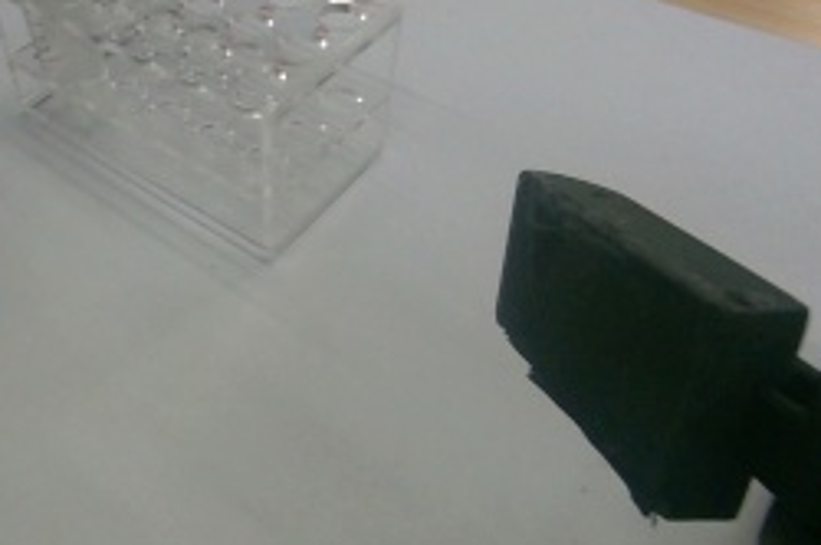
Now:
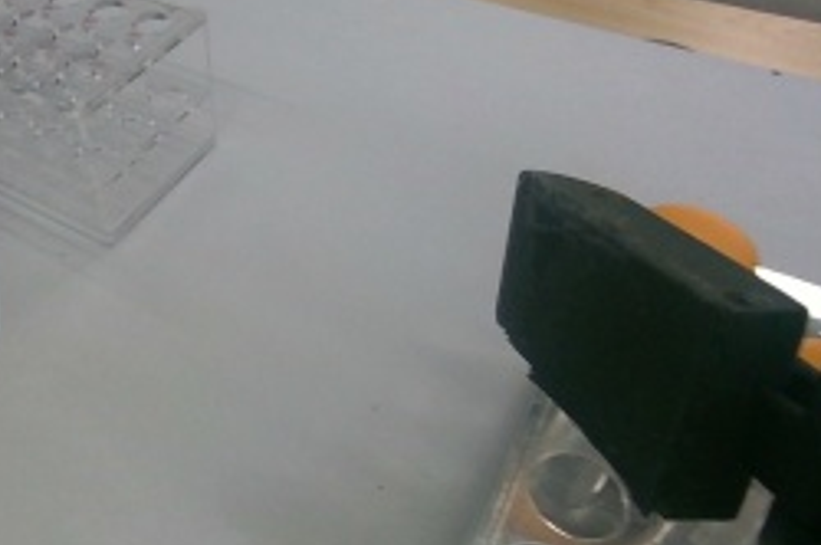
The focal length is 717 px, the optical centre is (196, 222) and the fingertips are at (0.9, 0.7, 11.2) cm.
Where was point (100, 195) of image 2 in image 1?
[262, 205]
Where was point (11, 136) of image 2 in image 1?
[162, 128]
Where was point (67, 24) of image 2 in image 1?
[241, 11]
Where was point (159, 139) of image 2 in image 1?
[331, 147]
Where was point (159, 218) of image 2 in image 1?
[320, 234]
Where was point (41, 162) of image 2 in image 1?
[196, 162]
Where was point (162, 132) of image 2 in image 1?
[334, 140]
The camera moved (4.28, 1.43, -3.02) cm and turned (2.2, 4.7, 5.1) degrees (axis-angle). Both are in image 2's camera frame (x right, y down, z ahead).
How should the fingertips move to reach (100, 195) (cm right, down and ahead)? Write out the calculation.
In image 1: (262, 205)
Lens distortion: small
With the camera's turn undone = (262, 205) rotated by (-2.2, -4.7, -5.1) degrees = (203, 229)
Shift in x = 203 - 100 = 103 px
Pixels from centre = 203 - 196 = 7 px
Depth = (focal length * move right - pixels from centre * move ahead) / shift = (717 * 4.28 - 7 * (-3.02)) / 103 = (3068.76 - (-21.14)) / 103 = 3089.9 / 103 = 30.0 cm
Right of the camera = (x - centre x) * depth / focal length = (100 - 196) * 30.0 / 717 = -4.0 cm
Down from the camera = (y - centre y) * depth / focal length = (195 - 222) * 30.0 / 717 = -1.1 cm
Offset = (right, down, depth) - fingertips = (-4.0, -1.1, 30.0) - (0.9, 0.7, 11.2) = (-4.9, -1.8, 18.8) cm
Between the fingers? no
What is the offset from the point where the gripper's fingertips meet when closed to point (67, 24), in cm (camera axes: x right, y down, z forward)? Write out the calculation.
In image 1: (241, 11)
Lens distortion: small
With the camera's turn undone = (241, 11) rotated by (-2.2, -4.7, -5.1) degrees = (165, 40)
Shift in x = 165 - 67 = 98 px
Pixels from centre = 165 - 196 = -31 px
Depth = (focal length * move right - pixels from centre * move ahead) / shift = (717 * 4.28 - (-31) * (-3.02)) / 98 = (3068.76 - 93.62) / 98 = 2975.14 / 98 = 30.4 cm
Right of the camera = (x - centre x) * depth / focal length = (67 - 196) * 30.4 / 717 = -5.5 cm
Down from the camera = (y - centre y) * depth / focal length = (24 - 222) * 30.4 / 717 = -8.4 cm
Offset = (right, down, depth) - fingertips = (-5.5, -8.4, 30.4) - (0.9, 0.7, 11.2) = (-6.4, -9.1, 19.2) cm
Between the fingers? no
